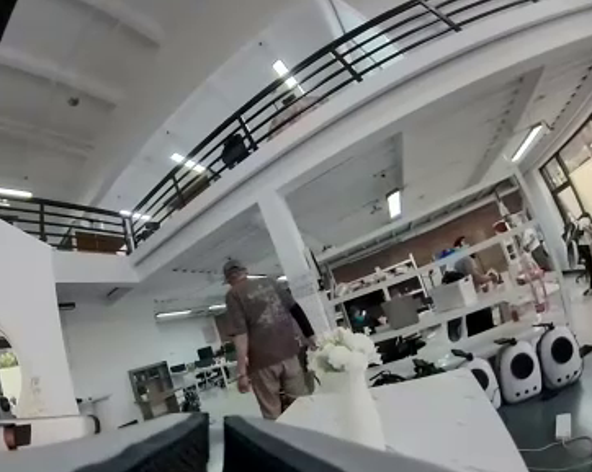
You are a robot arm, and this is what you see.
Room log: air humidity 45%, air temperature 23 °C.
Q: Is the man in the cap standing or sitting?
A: He is standing, with his back to the camera.
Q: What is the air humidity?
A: The air humidity is 45%.
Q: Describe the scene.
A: This is a tilted view of a bright, two-level indoor workspace with white walls and a black-railed upper floor. A person in a cap and dark shirt stands near a white table holding pale flowers. Behind are shelves, desks and other people, with white rounded units with dark circles on the right.
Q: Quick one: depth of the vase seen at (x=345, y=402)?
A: The camera is 0.46 m from the vase seen at (x=345, y=402).
